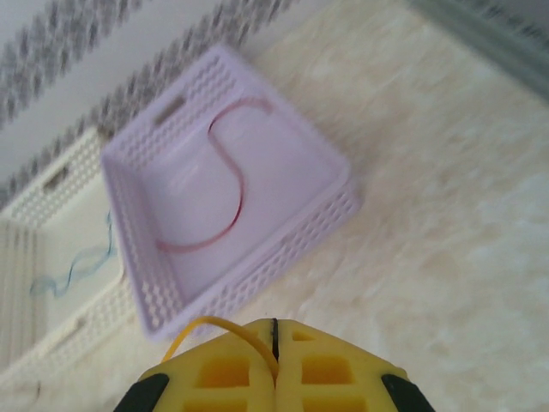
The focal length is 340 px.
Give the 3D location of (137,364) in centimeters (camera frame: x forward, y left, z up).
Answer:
(41.7, 17.1, -19.3)

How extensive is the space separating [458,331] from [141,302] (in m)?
0.298

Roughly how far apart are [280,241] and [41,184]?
0.522m

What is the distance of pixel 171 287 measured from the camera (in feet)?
1.352

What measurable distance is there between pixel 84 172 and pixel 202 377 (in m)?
0.650

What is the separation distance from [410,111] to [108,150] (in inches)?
17.01

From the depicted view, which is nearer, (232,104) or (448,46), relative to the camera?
(448,46)

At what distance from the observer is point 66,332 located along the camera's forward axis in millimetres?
393

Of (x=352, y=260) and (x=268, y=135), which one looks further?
(x=268, y=135)

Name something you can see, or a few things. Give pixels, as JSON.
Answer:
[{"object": "thin yellow wire", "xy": [207, 321]}]

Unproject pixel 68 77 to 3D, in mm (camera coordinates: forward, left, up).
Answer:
(509, 315, 201)

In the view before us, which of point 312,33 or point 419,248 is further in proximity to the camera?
point 312,33

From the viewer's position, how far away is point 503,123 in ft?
1.081

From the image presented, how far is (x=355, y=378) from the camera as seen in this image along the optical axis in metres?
0.064

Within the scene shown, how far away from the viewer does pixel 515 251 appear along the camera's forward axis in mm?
279

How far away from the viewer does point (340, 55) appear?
48.0 centimetres

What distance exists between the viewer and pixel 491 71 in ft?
1.178

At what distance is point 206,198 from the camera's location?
1.576ft
